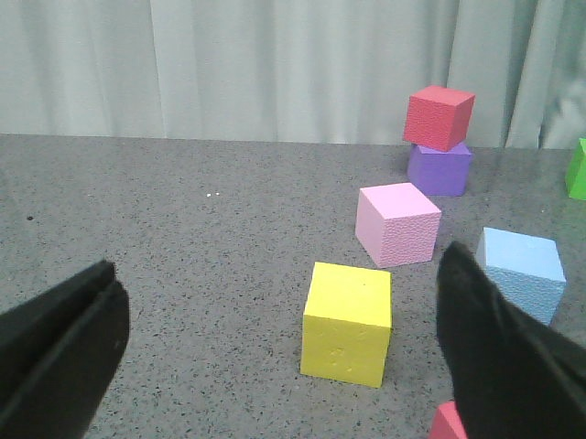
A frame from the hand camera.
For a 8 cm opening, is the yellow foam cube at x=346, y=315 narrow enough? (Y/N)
Y
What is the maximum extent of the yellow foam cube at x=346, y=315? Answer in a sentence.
I'd guess 8.3 cm.
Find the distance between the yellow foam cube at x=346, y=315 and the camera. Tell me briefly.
Around 31.0 cm.
